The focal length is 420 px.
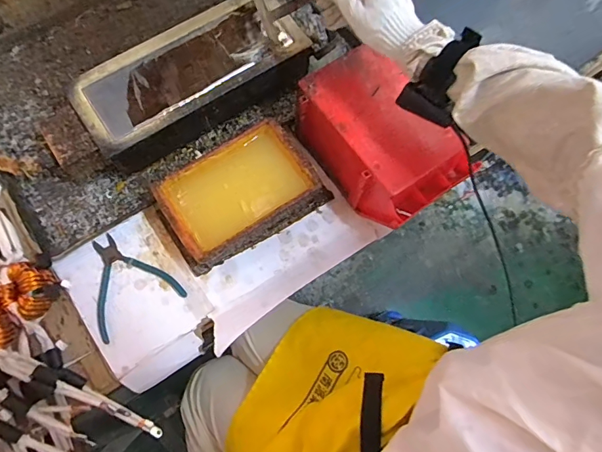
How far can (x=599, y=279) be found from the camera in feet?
1.065

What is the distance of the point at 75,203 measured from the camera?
2.042ft

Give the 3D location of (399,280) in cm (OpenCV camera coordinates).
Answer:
(34.3, 18.9, 145.1)

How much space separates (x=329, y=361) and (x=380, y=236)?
196 mm

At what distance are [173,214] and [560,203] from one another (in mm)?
437

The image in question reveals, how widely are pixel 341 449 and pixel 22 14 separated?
0.875 metres

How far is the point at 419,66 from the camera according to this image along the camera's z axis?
1.463 ft

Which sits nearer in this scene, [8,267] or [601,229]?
[601,229]

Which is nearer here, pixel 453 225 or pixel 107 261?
pixel 107 261

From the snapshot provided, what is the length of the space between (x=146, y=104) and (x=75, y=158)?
12.3 cm

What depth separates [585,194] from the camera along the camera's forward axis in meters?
0.330

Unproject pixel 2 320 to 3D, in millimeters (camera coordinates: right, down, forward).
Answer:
(-386, 123, 531)

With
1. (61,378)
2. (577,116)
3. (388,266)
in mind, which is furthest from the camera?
(388,266)

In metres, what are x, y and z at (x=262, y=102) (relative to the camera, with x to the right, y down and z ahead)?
(-0.062, -0.200, 0.675)

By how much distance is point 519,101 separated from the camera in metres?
0.385

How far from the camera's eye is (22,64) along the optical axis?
692mm

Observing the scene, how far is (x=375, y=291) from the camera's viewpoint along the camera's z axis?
4.726ft

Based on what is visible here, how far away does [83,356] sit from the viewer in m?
0.574

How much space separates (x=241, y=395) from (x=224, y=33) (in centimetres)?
56.2

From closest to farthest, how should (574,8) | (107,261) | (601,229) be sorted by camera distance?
(601,229) < (107,261) < (574,8)

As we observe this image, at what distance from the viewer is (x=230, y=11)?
0.637 meters

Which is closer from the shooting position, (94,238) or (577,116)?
(577,116)

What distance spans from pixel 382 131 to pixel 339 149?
0.207 ft
